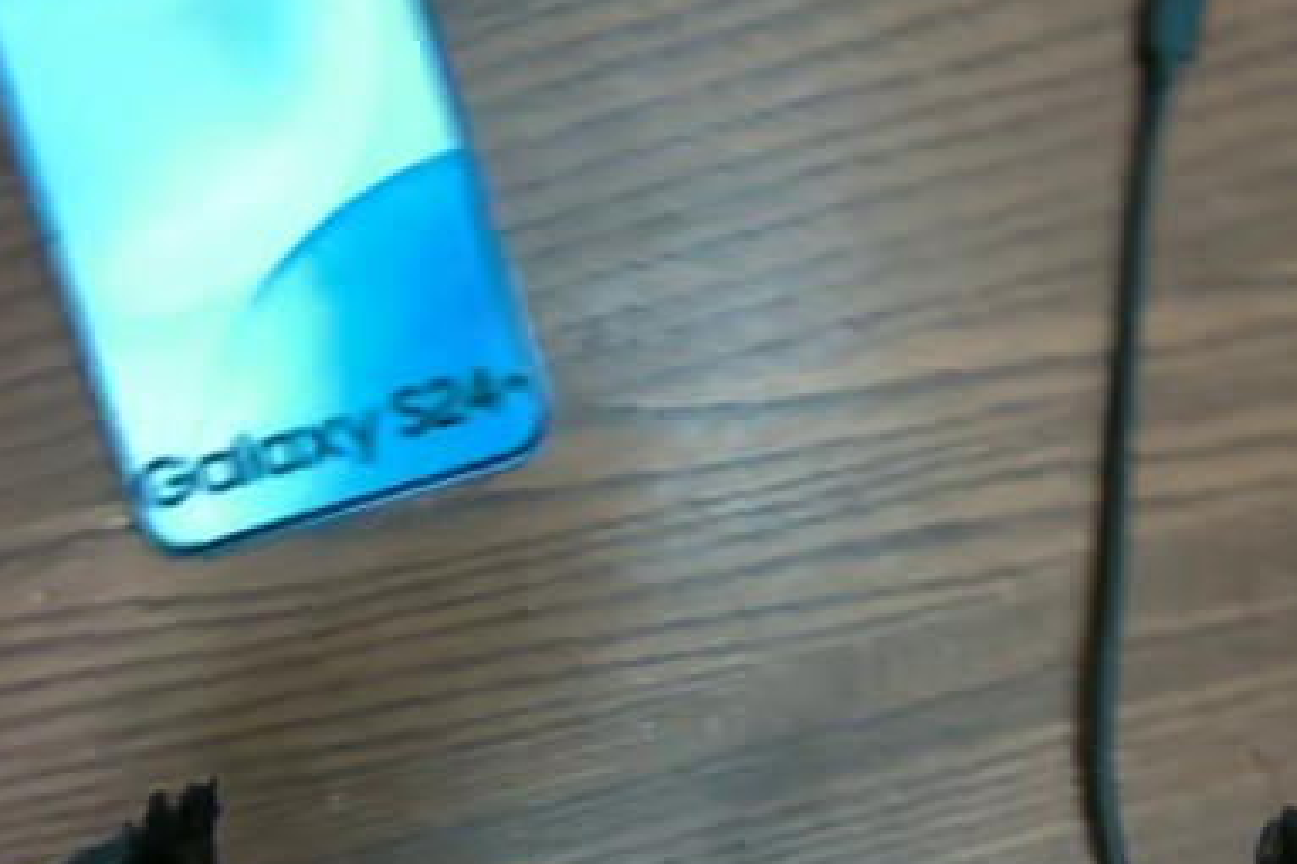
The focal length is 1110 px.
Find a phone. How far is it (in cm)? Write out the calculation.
Position in the image: (242, 184)
Endpoints: (43, 225), (454, 98)
Apparent span = √((454 − 43)² + (225 − 98)²) = 430 px
Actual span ≈ 7.5 cm
Distance = focal length × actual span ÷ apparent span = 1110 × 7.5 ÷ 430 = 19.4 cm
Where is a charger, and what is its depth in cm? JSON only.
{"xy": [1119, 557], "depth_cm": 23.2}
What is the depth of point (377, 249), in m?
0.198
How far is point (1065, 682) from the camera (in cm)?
23.2
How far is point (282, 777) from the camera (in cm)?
20.6
